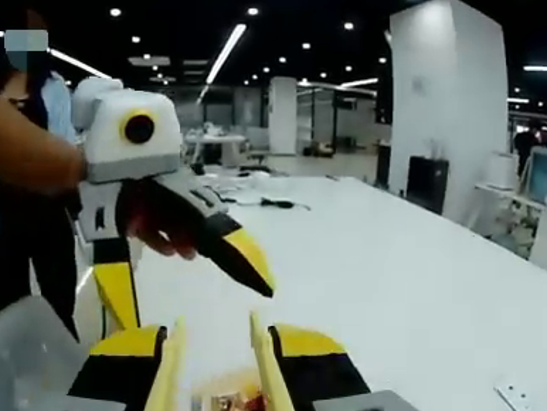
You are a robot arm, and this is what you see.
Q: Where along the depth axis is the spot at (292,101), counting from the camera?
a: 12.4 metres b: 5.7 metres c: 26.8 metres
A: b
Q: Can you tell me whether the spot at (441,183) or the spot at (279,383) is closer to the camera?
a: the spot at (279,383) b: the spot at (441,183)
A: a
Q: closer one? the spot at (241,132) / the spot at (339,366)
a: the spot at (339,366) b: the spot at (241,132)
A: a
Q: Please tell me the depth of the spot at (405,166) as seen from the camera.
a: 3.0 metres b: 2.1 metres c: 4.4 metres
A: a
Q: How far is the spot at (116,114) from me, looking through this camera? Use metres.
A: 0.2 metres
